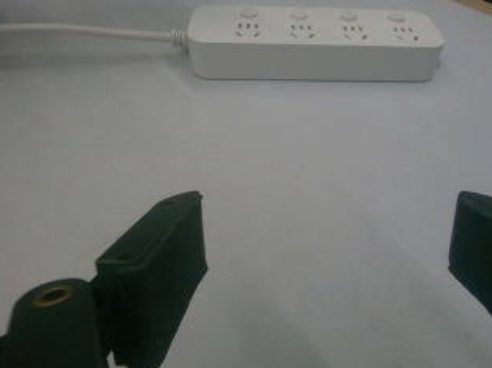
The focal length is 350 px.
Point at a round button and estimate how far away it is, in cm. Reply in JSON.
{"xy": [299, 16], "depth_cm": 28.4}
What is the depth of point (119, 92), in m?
0.253
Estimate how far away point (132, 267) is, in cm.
6.2
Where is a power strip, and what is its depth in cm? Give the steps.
Location: (250, 43)
Endpoints: (187, 41), (441, 45)
Size in the image = √((441 − 187)² + (45 − 41)²) = 254 px
True size ≈ 19.4 cm
Distance = focal length × true size / size in the image = 350 × 19.4 / 254 = 26.7 cm
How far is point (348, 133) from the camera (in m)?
0.238
